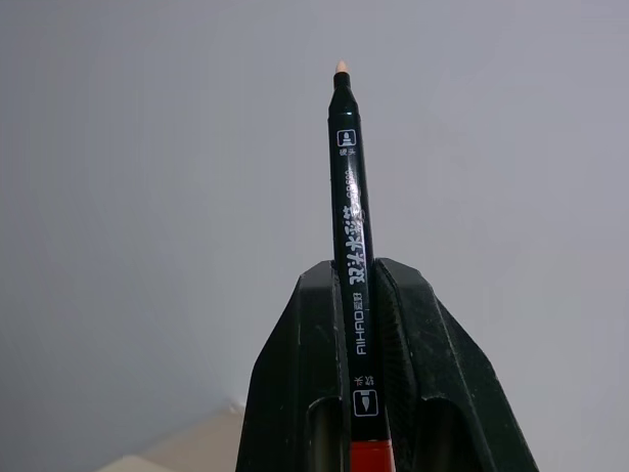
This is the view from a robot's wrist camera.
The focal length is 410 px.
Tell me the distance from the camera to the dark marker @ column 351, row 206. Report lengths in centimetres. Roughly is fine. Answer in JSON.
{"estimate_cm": 10}

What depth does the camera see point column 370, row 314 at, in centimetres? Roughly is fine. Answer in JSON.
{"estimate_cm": 9}

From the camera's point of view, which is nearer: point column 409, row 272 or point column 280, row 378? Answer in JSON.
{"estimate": "point column 280, row 378"}

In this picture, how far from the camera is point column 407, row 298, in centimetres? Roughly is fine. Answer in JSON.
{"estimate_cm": 7}

